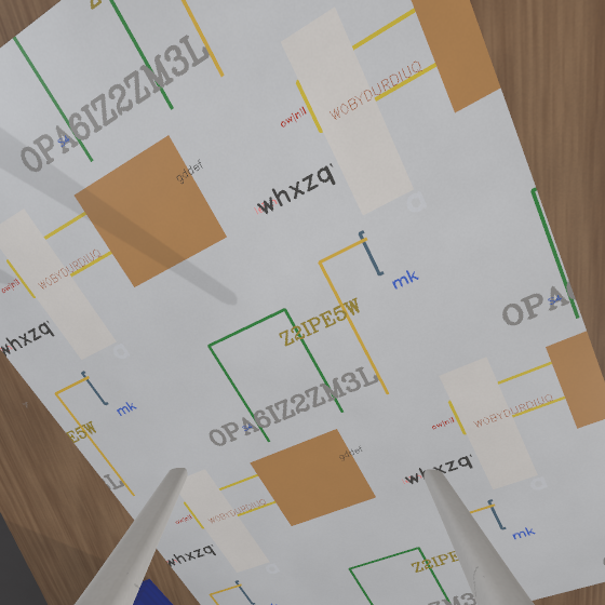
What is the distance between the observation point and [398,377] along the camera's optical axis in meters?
0.153

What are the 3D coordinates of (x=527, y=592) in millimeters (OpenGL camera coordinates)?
(104, -133, -181)

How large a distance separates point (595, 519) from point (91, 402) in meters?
0.219

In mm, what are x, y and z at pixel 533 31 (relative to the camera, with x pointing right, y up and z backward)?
(68, 79, -116)

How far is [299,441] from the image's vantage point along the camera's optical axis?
0.546 ft

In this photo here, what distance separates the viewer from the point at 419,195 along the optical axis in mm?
132

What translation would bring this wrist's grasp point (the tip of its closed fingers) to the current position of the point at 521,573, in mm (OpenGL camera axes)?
(98, -71, -61)

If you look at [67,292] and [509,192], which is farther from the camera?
[67,292]

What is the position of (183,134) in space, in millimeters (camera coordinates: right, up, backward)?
(-40, 56, -132)

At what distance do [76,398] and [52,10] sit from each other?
142mm

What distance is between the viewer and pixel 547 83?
0.391ft

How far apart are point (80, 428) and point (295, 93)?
0.163m

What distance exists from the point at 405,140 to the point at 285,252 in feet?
0.177

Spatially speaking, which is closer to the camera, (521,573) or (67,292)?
(67,292)

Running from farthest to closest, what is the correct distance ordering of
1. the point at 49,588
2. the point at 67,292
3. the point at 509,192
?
the point at 49,588
the point at 67,292
the point at 509,192

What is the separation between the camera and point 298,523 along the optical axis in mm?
180

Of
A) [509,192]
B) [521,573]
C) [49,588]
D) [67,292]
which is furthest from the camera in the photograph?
[49,588]

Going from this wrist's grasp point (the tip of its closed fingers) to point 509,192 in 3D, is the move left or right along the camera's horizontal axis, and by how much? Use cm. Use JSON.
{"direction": "right", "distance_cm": 6.7}

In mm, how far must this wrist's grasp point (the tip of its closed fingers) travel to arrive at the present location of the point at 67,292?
114

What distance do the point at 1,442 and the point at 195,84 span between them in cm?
17.7

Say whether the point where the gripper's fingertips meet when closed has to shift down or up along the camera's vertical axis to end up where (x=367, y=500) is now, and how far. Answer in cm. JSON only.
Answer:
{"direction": "down", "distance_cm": 3.6}

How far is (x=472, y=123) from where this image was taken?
124mm

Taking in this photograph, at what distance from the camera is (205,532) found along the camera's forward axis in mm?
187

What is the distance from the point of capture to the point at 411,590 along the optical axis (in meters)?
0.187

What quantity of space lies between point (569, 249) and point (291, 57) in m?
0.111

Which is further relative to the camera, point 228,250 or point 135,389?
point 135,389

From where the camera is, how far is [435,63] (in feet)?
0.393
